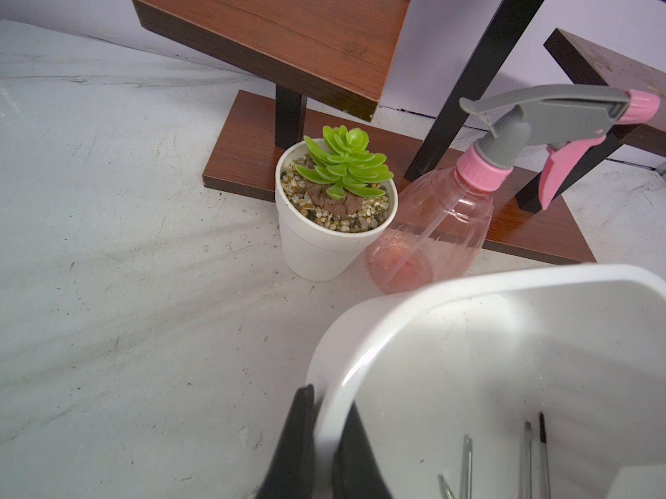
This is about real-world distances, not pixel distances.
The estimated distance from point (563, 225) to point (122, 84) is 58.9cm.
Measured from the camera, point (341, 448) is 6.9cm away.
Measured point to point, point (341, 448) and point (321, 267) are 16.4cm apart.
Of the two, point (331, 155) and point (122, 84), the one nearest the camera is point (331, 155).
